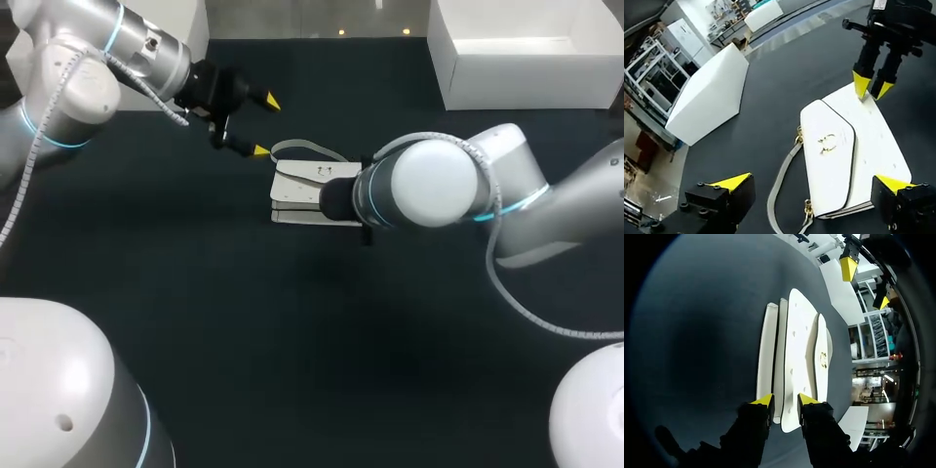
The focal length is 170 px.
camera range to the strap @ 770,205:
11.5 inches
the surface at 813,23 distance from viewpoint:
30.0 inches
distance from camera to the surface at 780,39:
33.5 inches
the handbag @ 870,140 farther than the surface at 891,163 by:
1.4 inches
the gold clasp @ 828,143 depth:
9.5 inches
